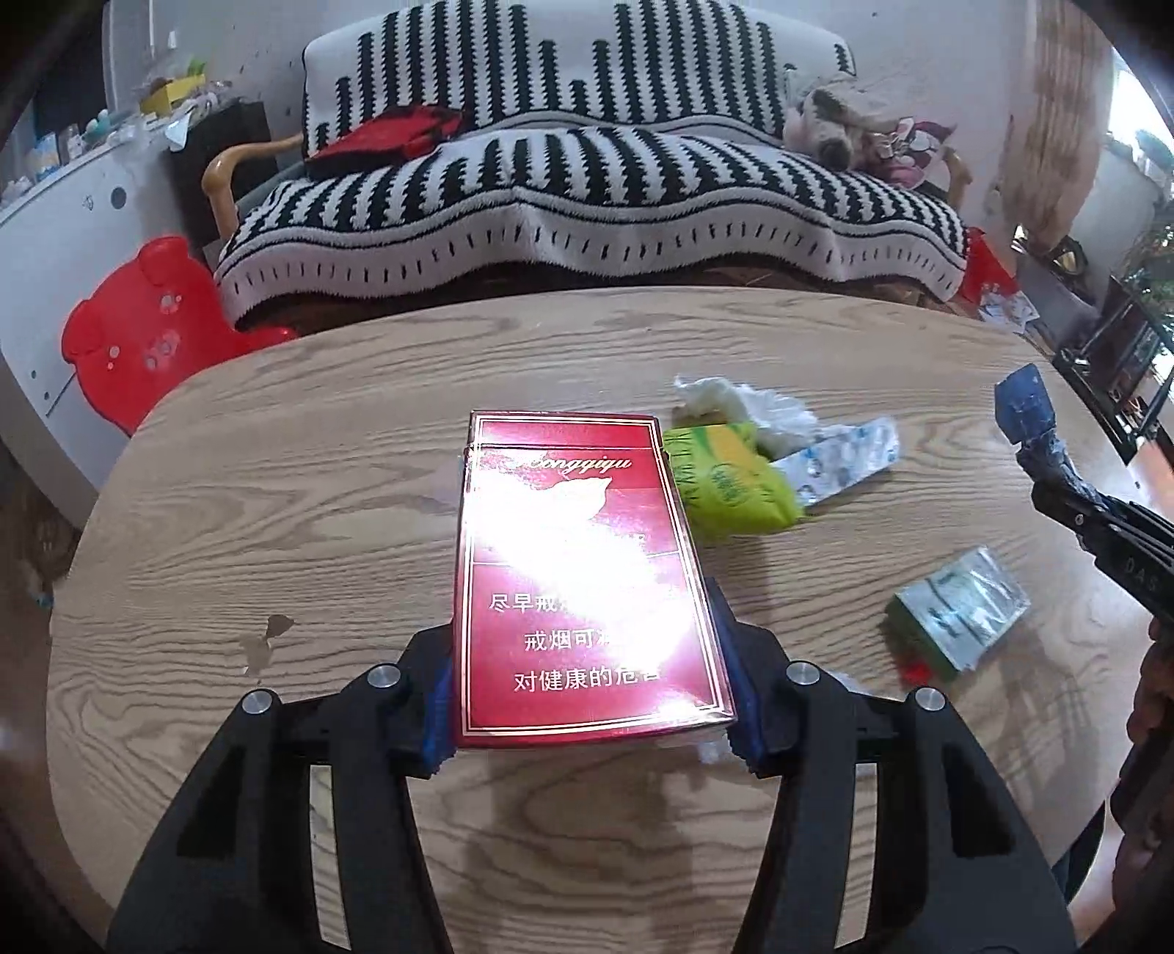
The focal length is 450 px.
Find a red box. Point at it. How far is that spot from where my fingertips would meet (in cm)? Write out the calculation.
Where the fingertips would meet: at (587, 595), depth ≈ 13.1 cm
Red box: at (585, 634), depth ≈ 9.0 cm
Forward = object depth - fingertip depth = 9.0 - 13.1 = -4.1 cm
Right of the fingertips ≈ 0.0 cm
Down from the fingertips ≈ -0.2 cm
Straight-line distance = √(forward² + right² + down²) = √((-4.1)² + 0.0² + (-0.2)²) = 4.1 cm
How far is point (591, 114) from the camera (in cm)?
86.3
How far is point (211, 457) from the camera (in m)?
0.268
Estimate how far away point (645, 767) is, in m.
0.160
